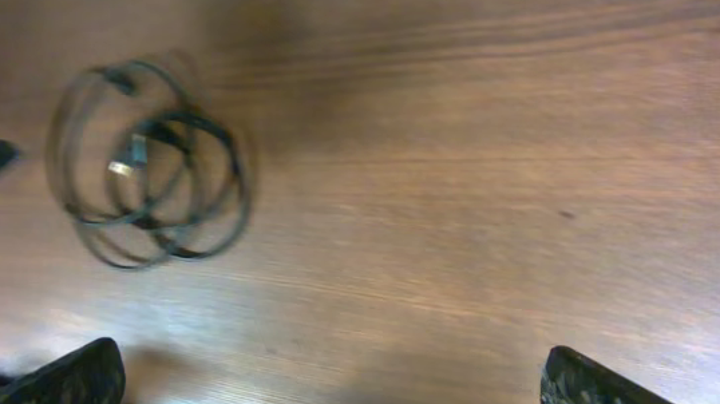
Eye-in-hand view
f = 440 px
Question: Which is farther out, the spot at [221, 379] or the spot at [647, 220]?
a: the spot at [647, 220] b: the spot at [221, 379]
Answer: b

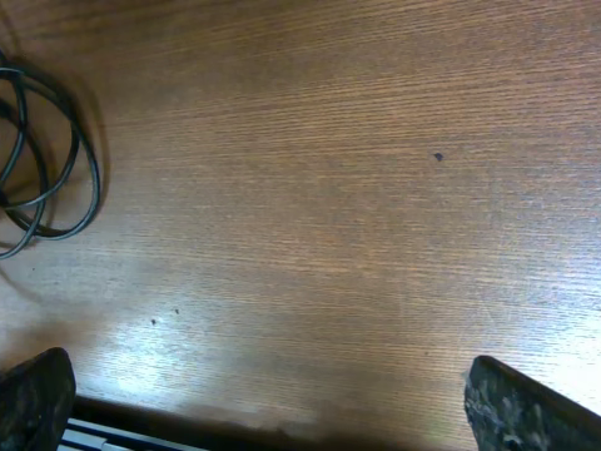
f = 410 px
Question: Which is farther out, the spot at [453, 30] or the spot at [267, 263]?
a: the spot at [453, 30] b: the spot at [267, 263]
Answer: b

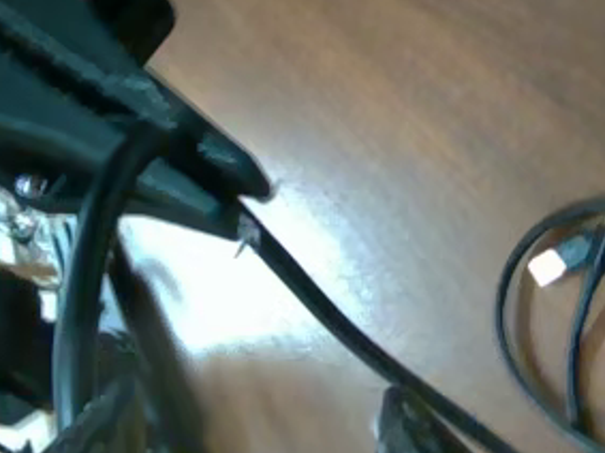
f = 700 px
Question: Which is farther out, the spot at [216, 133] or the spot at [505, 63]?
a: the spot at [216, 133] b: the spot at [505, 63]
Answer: b

